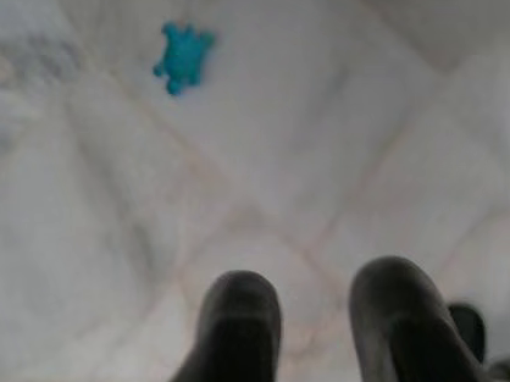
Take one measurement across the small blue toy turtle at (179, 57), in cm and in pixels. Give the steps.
Physical span ~ 9.0 cm
Edge pixels: (168, 92), (191, 26)
Span in the image = sqrt((191 - 168)**2 + (92 - 26)**2) = 70 px
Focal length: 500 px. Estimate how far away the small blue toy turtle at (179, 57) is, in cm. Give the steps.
Depth = focal length * physical span / span in the image = 500 * 9.0 / 70 = 64.3 cm
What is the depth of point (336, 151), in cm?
64.4
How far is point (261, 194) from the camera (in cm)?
66.3
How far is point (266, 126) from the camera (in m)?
0.653
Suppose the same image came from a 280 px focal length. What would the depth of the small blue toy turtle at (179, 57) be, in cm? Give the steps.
Depth = focal length * physical span / span in the image = 280 * 9.0 / 70 = 36.0 cm
